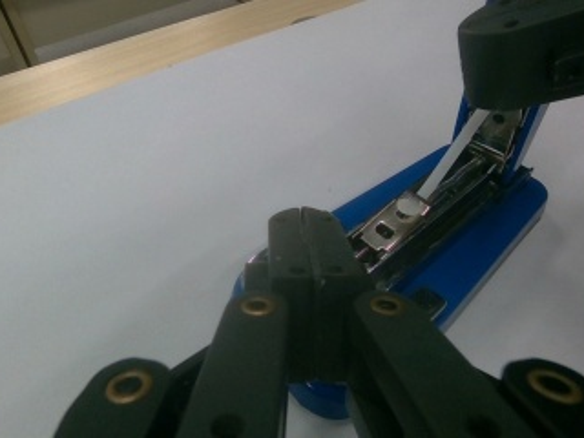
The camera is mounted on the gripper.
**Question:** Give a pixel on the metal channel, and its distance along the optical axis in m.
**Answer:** (413,214), 0.131 metres

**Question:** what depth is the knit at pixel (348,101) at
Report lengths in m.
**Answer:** This photo doesn't show any knit.

